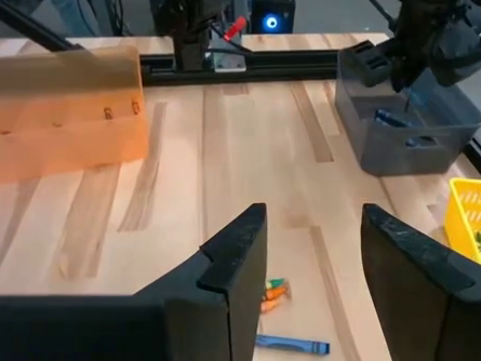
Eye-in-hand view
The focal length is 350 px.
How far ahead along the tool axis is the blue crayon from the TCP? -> approximately 12.1 cm
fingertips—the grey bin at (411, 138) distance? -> approximately 32.3 cm
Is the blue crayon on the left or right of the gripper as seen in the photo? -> left
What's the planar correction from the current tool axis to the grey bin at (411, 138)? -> right by 13.0 cm, then down by 5.8 cm
